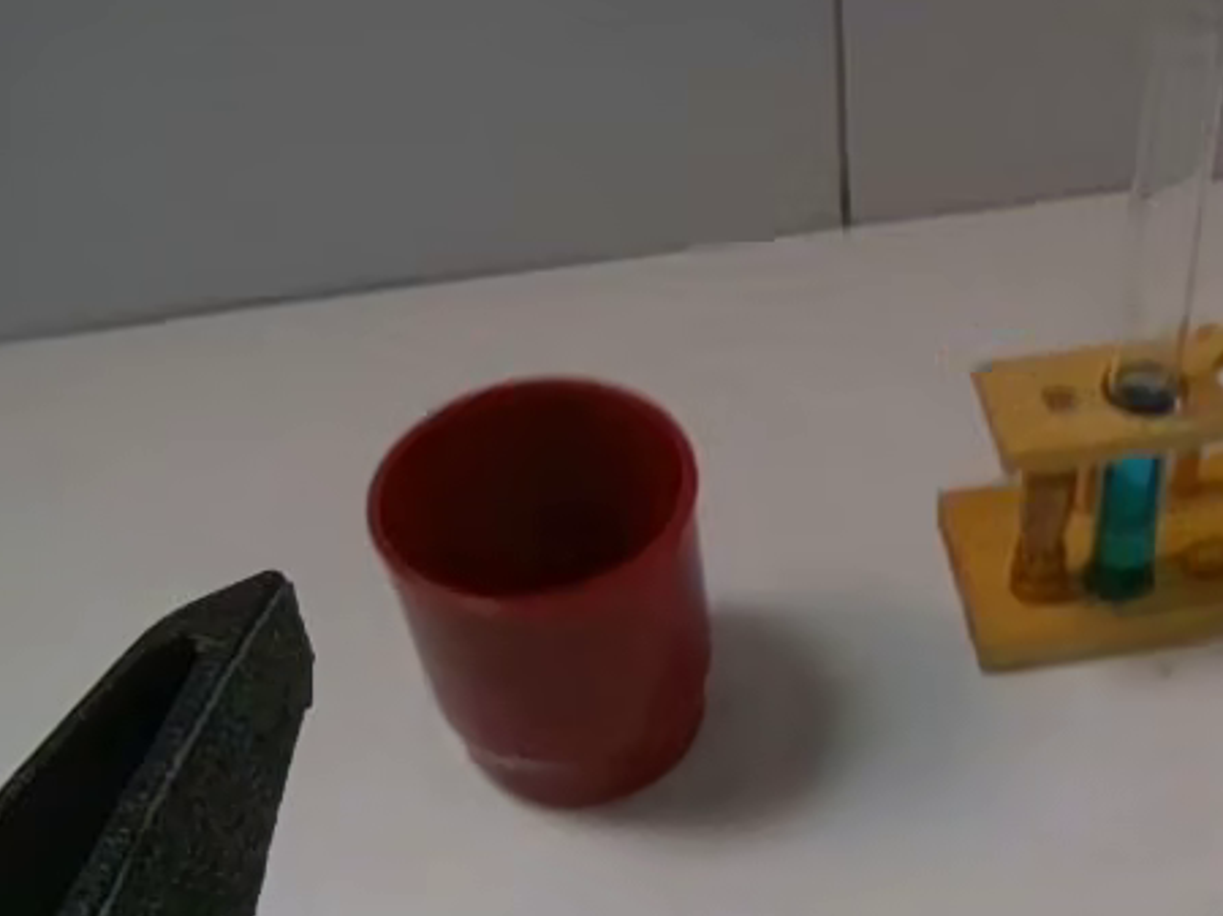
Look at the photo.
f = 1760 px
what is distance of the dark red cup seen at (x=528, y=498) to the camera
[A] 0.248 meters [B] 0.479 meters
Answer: [B]
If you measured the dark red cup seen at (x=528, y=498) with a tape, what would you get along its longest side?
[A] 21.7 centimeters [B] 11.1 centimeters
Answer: [B]
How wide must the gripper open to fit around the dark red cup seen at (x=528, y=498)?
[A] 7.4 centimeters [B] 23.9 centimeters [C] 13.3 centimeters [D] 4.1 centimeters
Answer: [A]
